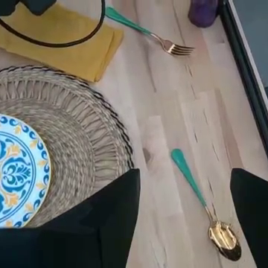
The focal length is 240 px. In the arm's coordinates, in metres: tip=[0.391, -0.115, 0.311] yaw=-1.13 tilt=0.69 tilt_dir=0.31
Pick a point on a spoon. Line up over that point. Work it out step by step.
Spoon: at (202, 201)
Going straight down, the gripper lands at: (146, 205)
Error right in the picture ≈ 0.096 m
Error up in the picture ≈ 0.008 m
Picture right, in the arm's axes = (cos(yaw), sin(yaw)) = (cos(-1.13), sin(-1.13)) = (0.427, -0.904)
Picture up, in the arm's axes = (-sin(yaw), cos(yaw)) = (0.904, 0.427)
Move = error right · picture right + error up · picture up = 0.096 · (0.427, -0.904) + 0.008 · (0.904, 0.427) = (0.048, -0.083) m
Target = tip + move = (0.391, -0.115) + (0.048, -0.083) = (0.439, -0.198) m
Distance to move = √(0.048² + (-0.083)²) = 0.096 m
Lined up already (within 0.02 m)? 0.096 ≥ 0.02, so no
